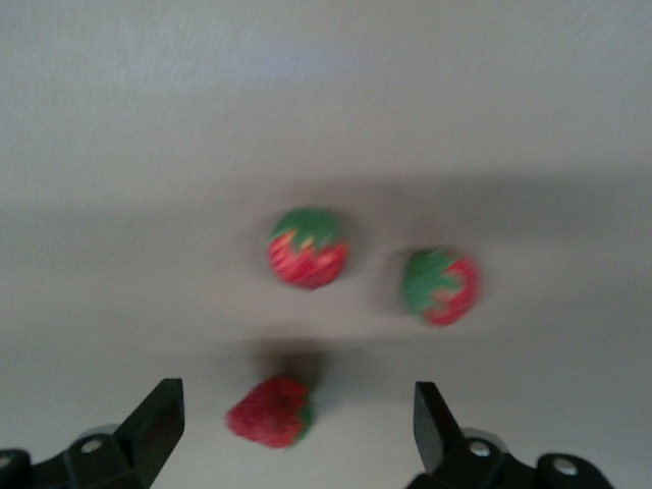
> Determine whether the spot at [490, 287] is positioned at a distance of less than 40 cm from the camera. Yes or no?
yes
> distance from camera to the strawberries at pixel [308, 248]? In cm, please. Just the number.
14.9
> How long would a straight line from the spot at [223, 284] to the strawberries at pixel [308, 248] be? In cm, please. Just the number.
5.5
> Could you estimate how far the spot at [32, 142] is from the camera? In cm, please. Just the number.
16.8
> Estimate how far the spot at [32, 142] lies from the spot at [241, 122] in the physical scene. In cm, please. Just the number.
9.3
